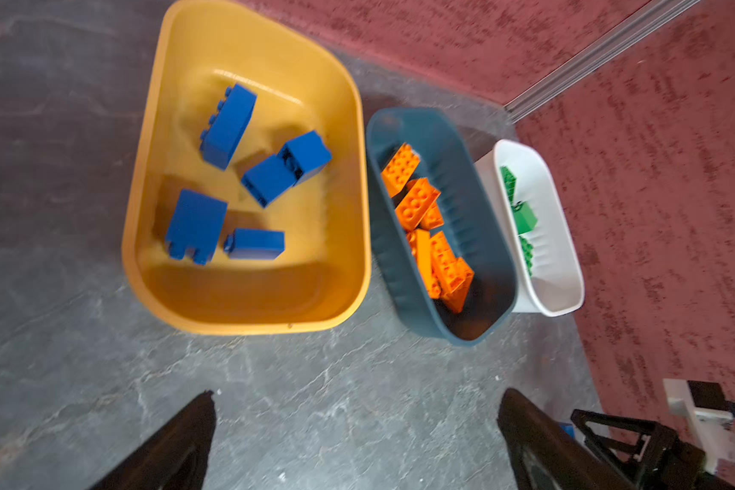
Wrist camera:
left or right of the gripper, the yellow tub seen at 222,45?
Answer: I'd say left.
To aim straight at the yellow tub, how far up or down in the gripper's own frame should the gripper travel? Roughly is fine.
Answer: I'd say 12 centimeters up.
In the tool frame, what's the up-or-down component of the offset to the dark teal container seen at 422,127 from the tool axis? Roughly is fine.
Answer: Target offset 5 centimeters up.
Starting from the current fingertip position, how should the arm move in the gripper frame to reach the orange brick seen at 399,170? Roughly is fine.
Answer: Head 6 centimeters right, 0 centimeters up and 29 centimeters forward.
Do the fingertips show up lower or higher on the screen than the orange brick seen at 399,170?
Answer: In the camera image, the fingertips appear lower than the orange brick seen at 399,170.
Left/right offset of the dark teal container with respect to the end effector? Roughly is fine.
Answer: For the dark teal container: 9 centimeters right.
